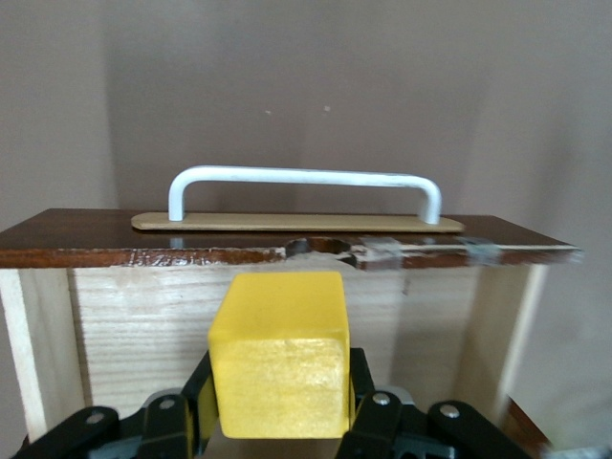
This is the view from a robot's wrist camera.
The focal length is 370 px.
[INFO] the point at column 281, row 138 camera depth: 34.9 centimeters.
[INFO] the point at column 199, row 221 to the yellow block at pixel column 278, row 352 straight line: 10.5 centimeters.
[INFO] camera depth of the yellow block at pixel column 278, row 352: 13.1 centimeters.
[INFO] the point at column 19, row 40 z-depth: 28.4 centimeters.
[INFO] the point at column 582, row 226 observed depth: 45.7 centimeters.
[INFO] depth of the point at column 132, row 425: 11.1 centimeters.
